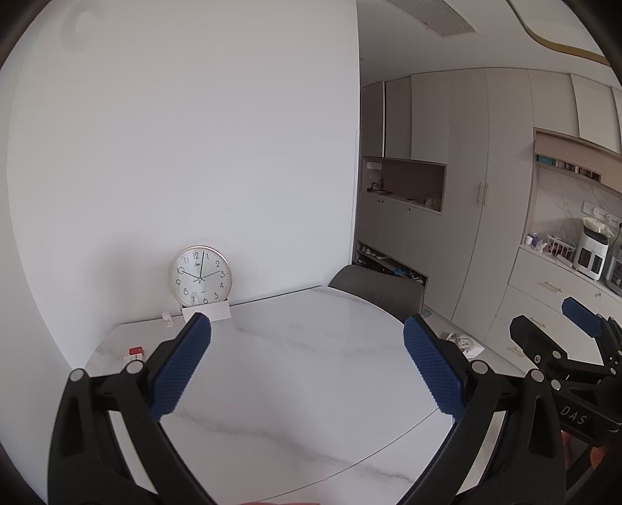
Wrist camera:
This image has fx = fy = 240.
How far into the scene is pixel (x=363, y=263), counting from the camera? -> 120.8 inches
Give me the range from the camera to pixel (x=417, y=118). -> 71.0 inches
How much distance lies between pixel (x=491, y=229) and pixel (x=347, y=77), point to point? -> 58.3 inches
